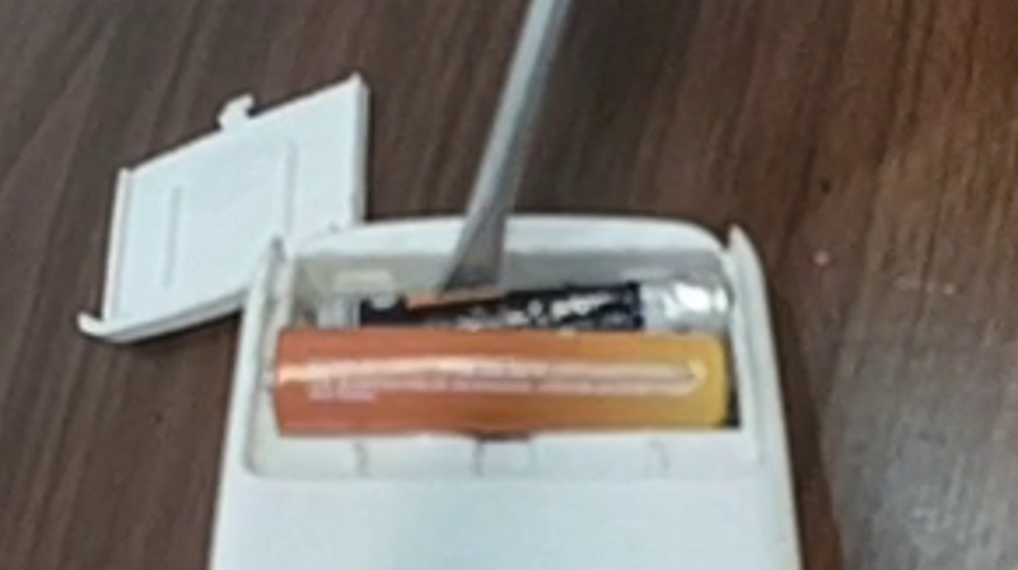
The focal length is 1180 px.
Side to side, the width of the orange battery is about 0.01 meters.
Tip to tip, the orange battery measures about 0.04 meters.
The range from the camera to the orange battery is 0.11 meters.
